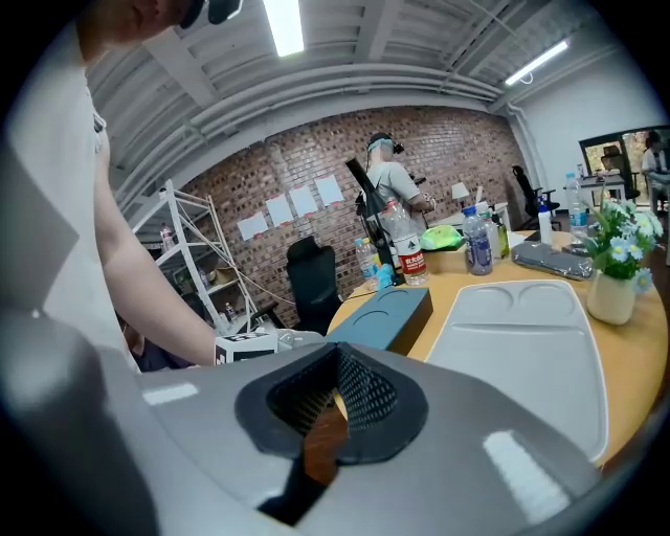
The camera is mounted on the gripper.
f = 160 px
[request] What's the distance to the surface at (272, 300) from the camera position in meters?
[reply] Approx. 1.65 metres
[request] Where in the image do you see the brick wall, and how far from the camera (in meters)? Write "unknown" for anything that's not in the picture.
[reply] (313, 158), 1.47 metres
